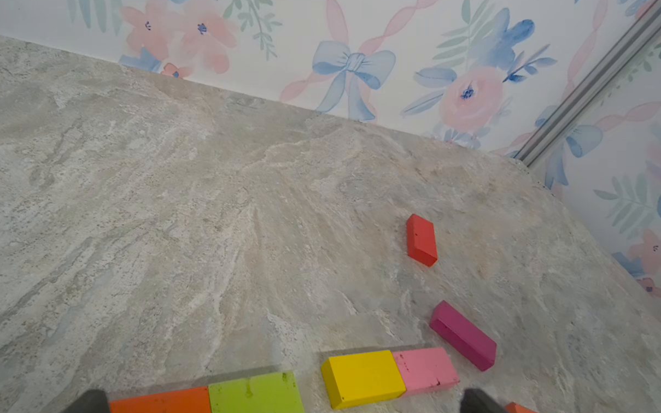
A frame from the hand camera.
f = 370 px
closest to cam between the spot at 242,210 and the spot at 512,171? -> Looks like the spot at 242,210.
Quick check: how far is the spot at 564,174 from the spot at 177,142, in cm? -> About 74.6 cm, straight-line.
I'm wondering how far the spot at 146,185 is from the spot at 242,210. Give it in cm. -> Straight line: 8.9 cm.
